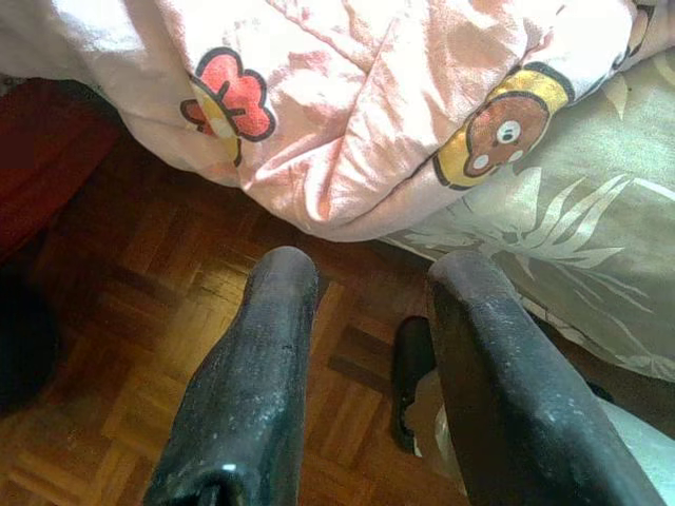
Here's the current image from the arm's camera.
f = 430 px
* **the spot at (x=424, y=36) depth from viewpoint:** 22 centimetres
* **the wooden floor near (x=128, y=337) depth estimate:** 68 centimetres
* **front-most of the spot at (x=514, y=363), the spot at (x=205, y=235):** The spot at (x=514, y=363)
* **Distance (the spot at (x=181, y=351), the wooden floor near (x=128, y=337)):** 9 centimetres
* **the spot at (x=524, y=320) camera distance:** 7 centimetres
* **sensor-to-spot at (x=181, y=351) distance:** 67 centimetres
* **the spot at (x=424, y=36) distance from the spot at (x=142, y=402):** 67 centimetres
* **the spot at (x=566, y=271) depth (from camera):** 31 centimetres
